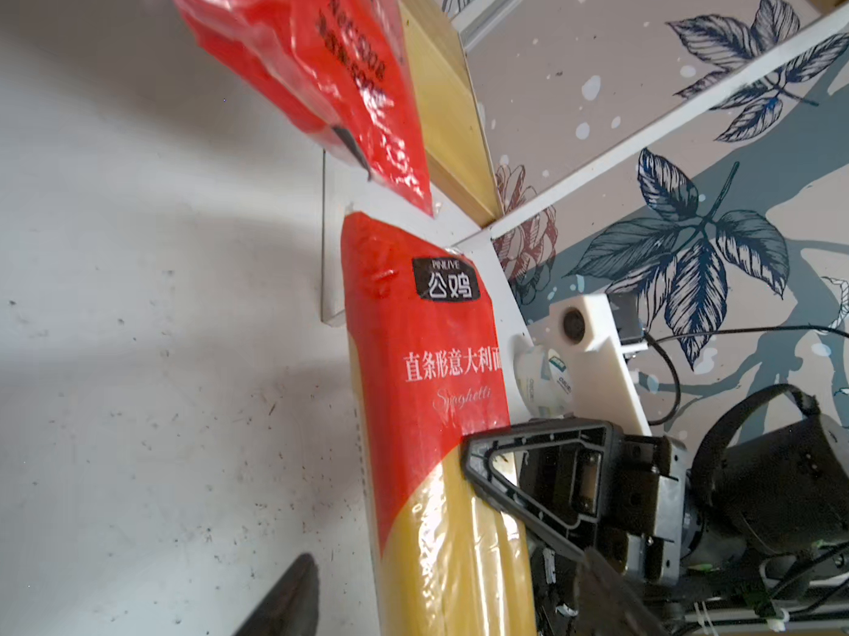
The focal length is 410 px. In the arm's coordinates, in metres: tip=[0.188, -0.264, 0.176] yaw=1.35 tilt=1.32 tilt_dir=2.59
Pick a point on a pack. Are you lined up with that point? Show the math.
Pack: pixel (433, 421)
Where the gripper would land if it went straight down: (135, 633)
Gap right in the image: about 0.043 m
Gap up in the image: about 0.067 m
Image right, in the arm's axes = (cos(yaw), sin(yaw)) = (cos(1.35), sin(1.35)) = (0.219, 0.976)
Image up, in the arm's axes = (-sin(yaw), cos(yaw)) = (-0.976, 0.219)
Move = gap right * image right + gap up * image up = 0.043 * (0.219, 0.976) + 0.067 * (-0.976, 0.219) = (-0.056, 0.057) m
Target = tip + move = (0.188, -0.264) + (-0.056, 0.057) = (0.132, -0.207) m
Distance to move = sqrt((-0.056)^2 + 0.057^2) = 0.080 m
Lined up (within 0.02 m)? 0.080 >= 0.02, so no
